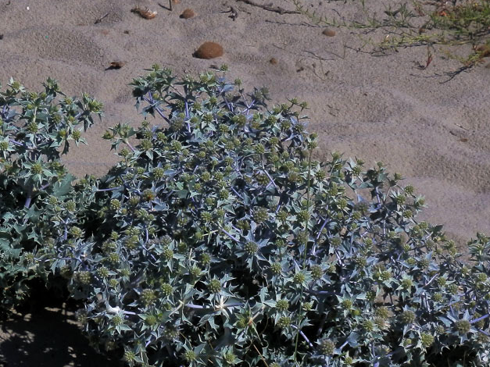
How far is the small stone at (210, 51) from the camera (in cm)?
542.6
